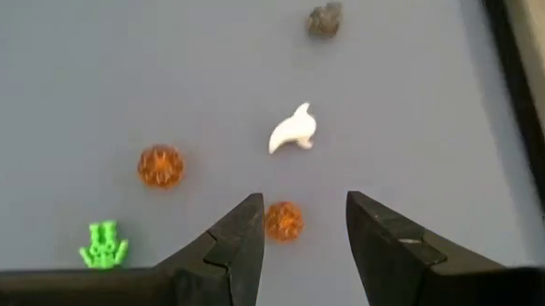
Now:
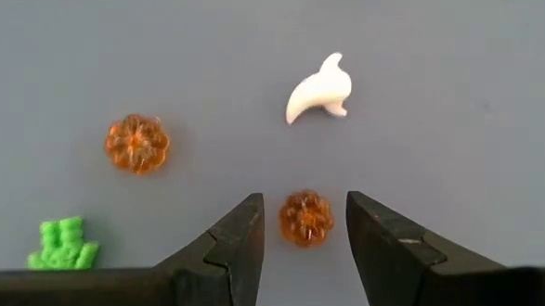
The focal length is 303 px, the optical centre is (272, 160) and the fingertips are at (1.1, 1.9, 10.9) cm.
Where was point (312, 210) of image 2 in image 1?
[288, 216]
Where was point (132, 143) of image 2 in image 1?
[158, 166]
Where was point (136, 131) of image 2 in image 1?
[162, 157]
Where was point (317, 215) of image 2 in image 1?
[293, 220]
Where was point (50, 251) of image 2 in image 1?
[97, 246]
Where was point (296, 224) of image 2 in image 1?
[276, 227]
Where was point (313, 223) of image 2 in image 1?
[289, 226]
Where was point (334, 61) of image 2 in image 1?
[304, 109]
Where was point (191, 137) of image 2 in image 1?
[200, 162]
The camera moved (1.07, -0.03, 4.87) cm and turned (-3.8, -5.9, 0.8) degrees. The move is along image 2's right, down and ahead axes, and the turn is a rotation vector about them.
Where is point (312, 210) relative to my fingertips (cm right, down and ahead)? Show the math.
Same point in image 1: (288, 216)
Lens distortion: small
Without the rotation = (288, 216) rotated by (3.8, 5.9, -0.8) degrees = (320, 195)
Disparity in y = 195 - 210 = -15 px
Pixels from centre = 195 - 160 = 35 px
Depth = (focal length * move down - pixels from centre * move ahead) / disparity = (303 * (-0.03) - 35 * 4.87) / (-15) = (-9.09 - 170.45) / (-15) = -179.54 / (-15) = 12.0 cm
Right of the camera = (x - centre x) * depth / focal length = (312 - 272) * 12.0 / 303 = 1.6 cm
Down from the camera = (y - centre y) * depth / focal length = (210 - 160) * 12.0 / 303 = 2.0 cm
Offset = (right, down, depth) - fingertips = (1.6, 2.0, 12.0) - (1.1, 1.9, 10.9) = (0.5, 0.1, 1.1) cm
Would closing now pinch that exact spot? maybe
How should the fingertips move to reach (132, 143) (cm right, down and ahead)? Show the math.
Same point in image 1: (158, 166)
Lens distortion: small
Without the rotation = (158, 166) rotated by (3.8, 5.9, -0.8) degrees = (192, 147)
Disparity in x = 192 - 132 = 60 px
Pixels from centre = 192 - 272 = -80 px
Depth = (focal length * move right - pixels from centre * move ahead) / disparity = (303 * 1.07 - (-80) * 4.87) / 60 = (324.21 - (-389.6)) / 60 = 713.81 / 60 = 11.9 cm
Right of the camera = (x - centre x) * depth / focal length = (132 - 272) * 11.9 / 303 = -5.5 cm
Down from the camera = (y - centre y) * depth / focal length = (143 - 160) * 11.9 / 303 = -0.7 cm
Offset = (right, down, depth) - fingertips = (-5.5, -0.7, 11.9) - (1.1, 1.9, 10.9) = (-6.6, -2.6, 1.0) cm
Would closing now pinch that exact spot? no
